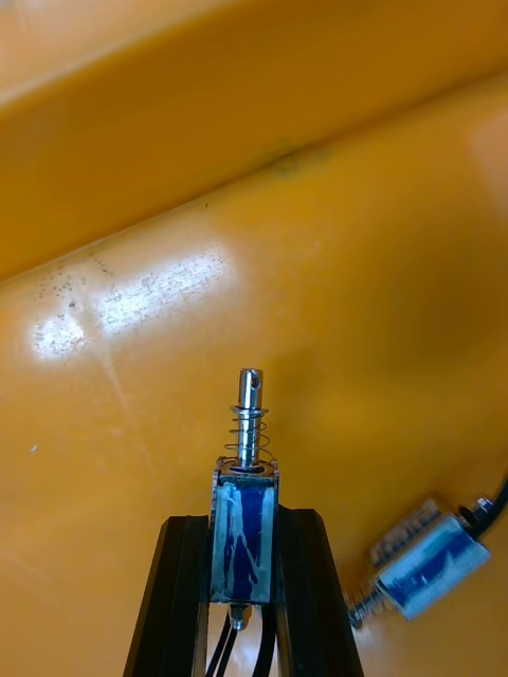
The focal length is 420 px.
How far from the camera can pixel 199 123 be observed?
0.283 feet

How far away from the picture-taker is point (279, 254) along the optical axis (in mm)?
125

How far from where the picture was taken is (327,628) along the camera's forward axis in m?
0.069

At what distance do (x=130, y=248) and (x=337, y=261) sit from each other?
0.207 ft

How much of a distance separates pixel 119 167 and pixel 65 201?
0.017 meters

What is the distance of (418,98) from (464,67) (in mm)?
12

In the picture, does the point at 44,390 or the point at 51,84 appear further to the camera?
the point at 44,390

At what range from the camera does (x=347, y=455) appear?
4.99 inches

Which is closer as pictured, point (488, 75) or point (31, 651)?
point (488, 75)

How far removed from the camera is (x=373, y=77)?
0.094m

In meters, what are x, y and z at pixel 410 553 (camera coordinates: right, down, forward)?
(0.045, 0.061, 0.112)

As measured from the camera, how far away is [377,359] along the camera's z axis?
0.124 meters

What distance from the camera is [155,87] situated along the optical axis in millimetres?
70

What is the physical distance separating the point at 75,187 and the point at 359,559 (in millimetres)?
132

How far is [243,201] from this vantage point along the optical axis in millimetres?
125

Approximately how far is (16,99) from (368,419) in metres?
0.114

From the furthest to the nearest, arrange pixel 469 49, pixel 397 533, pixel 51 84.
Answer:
1. pixel 397 533
2. pixel 469 49
3. pixel 51 84

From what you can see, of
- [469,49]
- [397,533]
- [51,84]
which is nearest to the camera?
[51,84]

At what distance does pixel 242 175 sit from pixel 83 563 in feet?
0.443

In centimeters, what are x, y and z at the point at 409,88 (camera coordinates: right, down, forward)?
(4.3, -6.2, 10.6)

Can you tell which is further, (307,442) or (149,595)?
(307,442)

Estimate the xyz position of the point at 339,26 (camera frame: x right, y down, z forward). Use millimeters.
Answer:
(17, -53, 72)

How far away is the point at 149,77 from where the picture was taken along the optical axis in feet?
0.221
